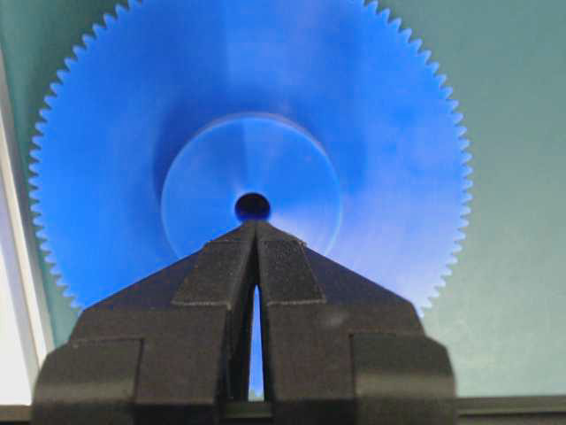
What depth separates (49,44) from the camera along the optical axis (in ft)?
0.630

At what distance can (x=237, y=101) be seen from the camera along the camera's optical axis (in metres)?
0.187

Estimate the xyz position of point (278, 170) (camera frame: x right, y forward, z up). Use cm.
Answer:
(0.2, 18.4, 1.3)

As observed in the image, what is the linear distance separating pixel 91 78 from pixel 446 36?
0.121 m

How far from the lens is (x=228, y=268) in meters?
0.120

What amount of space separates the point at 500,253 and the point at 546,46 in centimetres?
7.7

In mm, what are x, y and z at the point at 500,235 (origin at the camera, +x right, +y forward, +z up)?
(87, 215, -10)

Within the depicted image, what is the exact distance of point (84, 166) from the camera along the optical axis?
19.1 centimetres

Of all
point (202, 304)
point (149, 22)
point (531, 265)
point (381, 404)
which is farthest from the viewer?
point (531, 265)

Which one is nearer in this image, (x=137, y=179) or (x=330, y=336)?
(x=330, y=336)

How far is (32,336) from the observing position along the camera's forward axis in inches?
8.20

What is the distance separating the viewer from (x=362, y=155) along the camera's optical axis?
19.2 cm

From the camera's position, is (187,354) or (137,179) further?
(137,179)

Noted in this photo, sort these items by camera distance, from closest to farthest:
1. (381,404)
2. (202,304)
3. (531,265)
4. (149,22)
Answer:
(381,404) → (202,304) → (149,22) → (531,265)

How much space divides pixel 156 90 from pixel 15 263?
7.8 cm

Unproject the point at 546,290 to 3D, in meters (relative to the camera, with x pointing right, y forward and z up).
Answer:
(0.108, 0.221, -0.032)

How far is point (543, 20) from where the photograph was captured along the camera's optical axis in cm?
19.5

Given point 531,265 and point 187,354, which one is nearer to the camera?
point 187,354

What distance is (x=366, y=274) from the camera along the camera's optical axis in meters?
0.205

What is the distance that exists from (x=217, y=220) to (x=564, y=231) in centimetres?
13.3

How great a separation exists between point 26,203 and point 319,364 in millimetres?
153

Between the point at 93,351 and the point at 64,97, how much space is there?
0.124 metres

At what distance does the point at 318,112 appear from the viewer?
0.618 ft
